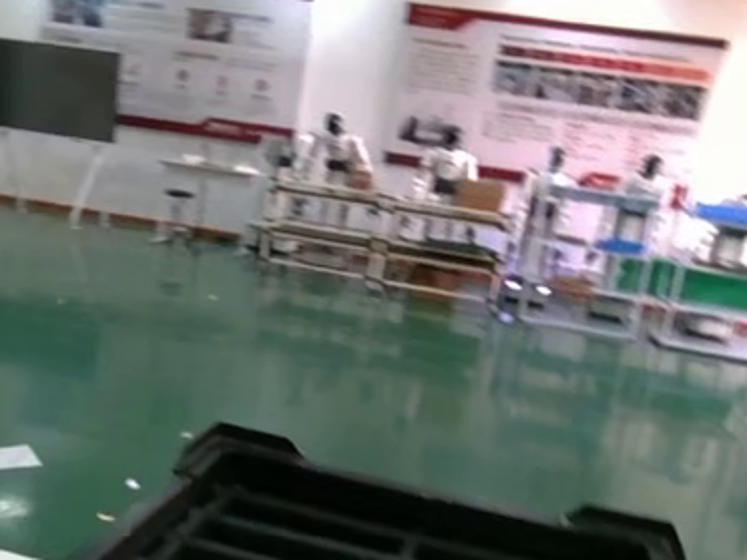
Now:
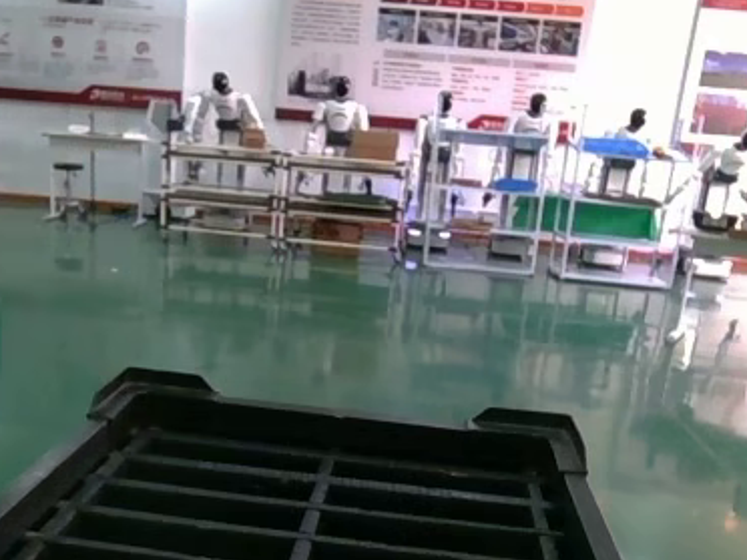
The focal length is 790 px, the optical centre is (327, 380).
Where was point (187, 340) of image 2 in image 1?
[276, 372]
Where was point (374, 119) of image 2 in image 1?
[482, 169]
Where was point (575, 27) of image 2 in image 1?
[697, 90]
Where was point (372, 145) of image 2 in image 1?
[478, 195]
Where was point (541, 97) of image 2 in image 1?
[655, 159]
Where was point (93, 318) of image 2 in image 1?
[187, 343]
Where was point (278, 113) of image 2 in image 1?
[387, 157]
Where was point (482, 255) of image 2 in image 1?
[581, 315]
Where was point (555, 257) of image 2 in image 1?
[657, 323]
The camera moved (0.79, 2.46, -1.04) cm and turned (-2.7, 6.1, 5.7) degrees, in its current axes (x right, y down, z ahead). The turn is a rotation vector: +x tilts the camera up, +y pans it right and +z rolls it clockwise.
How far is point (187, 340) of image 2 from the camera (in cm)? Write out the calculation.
Match in image 1: (276, 372)
Lens distortion: small
Corrected for the turn = (276, 372) rotated by (2.7, -6.1, -5.7) degrees = (188, 344)
Shift in y = 344 - 340 = 4 px, too small to triangulate
Estimated depth ≈ 390.6 cm
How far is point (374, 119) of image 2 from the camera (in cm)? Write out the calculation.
Match in image 1: (482, 169)
Lens distortion: small
Corrected for the turn = (482, 169) rotated by (2.7, -6.1, -5.7) degrees = (374, 122)
Shift in y = 122 - 119 = 3 px, too small to triangulate
Estimated depth ≈ 643.2 cm
